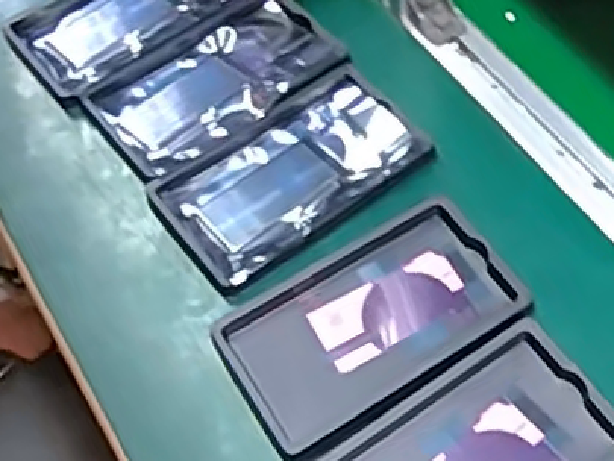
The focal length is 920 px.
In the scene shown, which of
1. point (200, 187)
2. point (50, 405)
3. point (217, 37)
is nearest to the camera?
point (200, 187)

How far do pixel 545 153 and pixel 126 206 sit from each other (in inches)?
10.43

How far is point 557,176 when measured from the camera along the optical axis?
572 mm

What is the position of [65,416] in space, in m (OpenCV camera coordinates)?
(-0.315, 0.245, 1.271)

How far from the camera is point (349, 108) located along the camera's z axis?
0.595 metres

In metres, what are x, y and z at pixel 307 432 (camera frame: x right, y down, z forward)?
(0.001, 0.104, 0.479)

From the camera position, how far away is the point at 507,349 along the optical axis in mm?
495

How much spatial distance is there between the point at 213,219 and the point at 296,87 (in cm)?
10.4

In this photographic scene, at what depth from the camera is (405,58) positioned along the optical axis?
0.639 metres

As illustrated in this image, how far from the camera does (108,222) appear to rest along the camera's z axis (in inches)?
22.67

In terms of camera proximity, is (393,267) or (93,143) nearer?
(393,267)

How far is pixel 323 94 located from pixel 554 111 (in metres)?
0.155

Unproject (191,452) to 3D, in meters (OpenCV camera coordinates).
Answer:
(-0.061, 0.118, 0.507)

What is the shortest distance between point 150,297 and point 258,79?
0.538 feet

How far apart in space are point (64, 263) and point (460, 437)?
0.250 m

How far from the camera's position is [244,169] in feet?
1.927

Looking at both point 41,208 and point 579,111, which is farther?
point 579,111

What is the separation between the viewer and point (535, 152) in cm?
58.3

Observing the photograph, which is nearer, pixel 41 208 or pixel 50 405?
pixel 41 208

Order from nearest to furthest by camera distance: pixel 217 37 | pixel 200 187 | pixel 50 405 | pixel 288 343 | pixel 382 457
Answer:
1. pixel 382 457
2. pixel 288 343
3. pixel 200 187
4. pixel 217 37
5. pixel 50 405

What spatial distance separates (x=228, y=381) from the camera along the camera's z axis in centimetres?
50.8

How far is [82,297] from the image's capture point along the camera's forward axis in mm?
557

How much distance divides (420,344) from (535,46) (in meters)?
0.266
